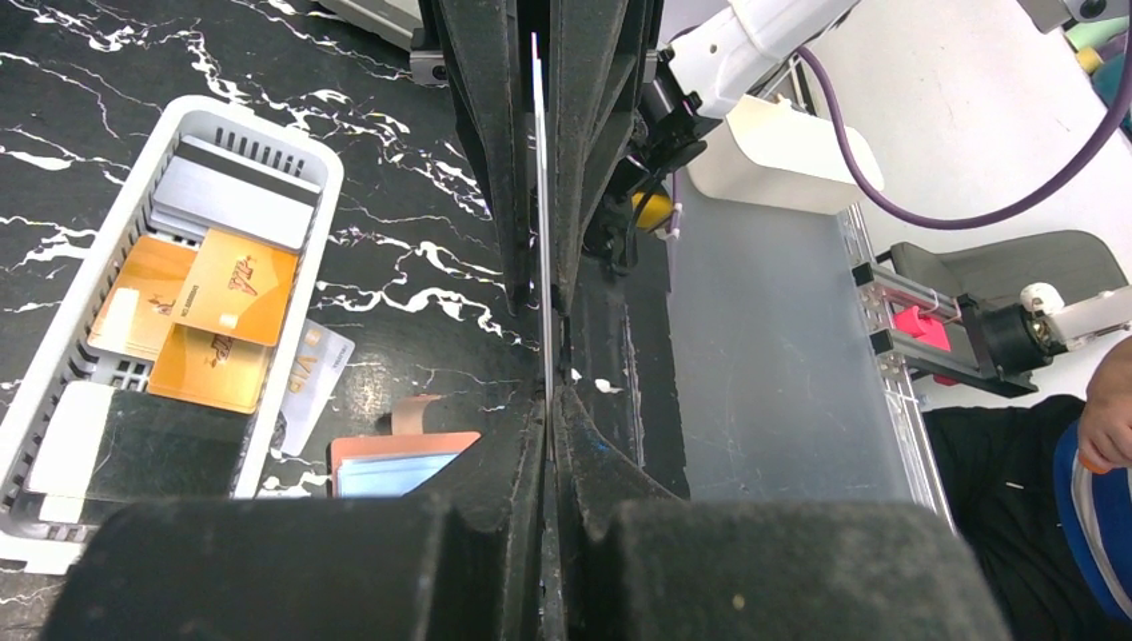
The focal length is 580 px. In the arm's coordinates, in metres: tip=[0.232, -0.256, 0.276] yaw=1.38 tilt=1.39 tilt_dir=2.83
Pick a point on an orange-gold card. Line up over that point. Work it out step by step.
Orange-gold card: at (242, 274)
Spot straight below the gripper: (314, 522)
Error right in the image: about -0.074 m
Error up in the image: about 0.133 m
Image right, in the arm's axes = (cos(yaw), sin(yaw)) = (cos(1.38), sin(1.38)) = (0.190, 0.982)
Image up, in the arm's axes = (-sin(yaw), cos(yaw)) = (-0.982, 0.190)
Move = error right * image right + error up * image up = -0.074 * (0.190, 0.982) + 0.133 * (-0.982, 0.190) = (-0.145, -0.047) m
Target = tip + move = (0.232, -0.256) + (-0.145, -0.047) = (0.087, -0.303) m
Length of the move = sqrt((-0.145)^2 + (-0.047)^2) = 0.152 m
Already lined up (within 0.02 m)? 0.152 >= 0.02, so no
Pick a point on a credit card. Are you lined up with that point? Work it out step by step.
Credit card: at (135, 314)
Spot straight below the gripper: (314, 522)
Error right in the image: about -0.118 m
Error up in the image: about 0.096 m
Image right, in the arm's axes = (cos(yaw), sin(yaw)) = (cos(1.38), sin(1.38)) = (0.190, 0.982)
Image up, in the arm's axes = (-sin(yaw), cos(yaw)) = (-0.982, 0.190)
Move = error right * image right + error up * image up = -0.118 * (0.190, 0.982) + 0.096 * (-0.982, 0.190) = (-0.117, -0.098) m
Target = tip + move = (0.232, -0.256) + (-0.117, -0.098) = (0.115, -0.354) m
Length of the move = sqrt((-0.117)^2 + (-0.098)^2) = 0.153 m
Lined up (within 0.02 m)? 0.153 >= 0.02, so no
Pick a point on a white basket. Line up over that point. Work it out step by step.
White basket: at (40, 544)
Spot straight below the gripper: (314, 522)
Error right in the image: about -0.119 m
Error up in the image: about -0.023 m
Image right, in the arm's axes = (cos(yaw), sin(yaw)) = (cos(1.38), sin(1.38)) = (0.190, 0.982)
Image up, in the arm's axes = (-sin(yaw), cos(yaw)) = (-0.982, 0.190)
Move = error right * image right + error up * image up = -0.119 * (0.190, 0.982) + (-0.023) * (-0.982, 0.190) = (0.000, -0.121) m
Target = tip + move = (0.232, -0.256) + (0.000, -0.121) = (0.232, -0.377) m
Length of the move = sqrt(0.000^2 + (-0.121)^2) = 0.121 m
Already lined up (within 0.02 m)? 0.121 >= 0.02, so no
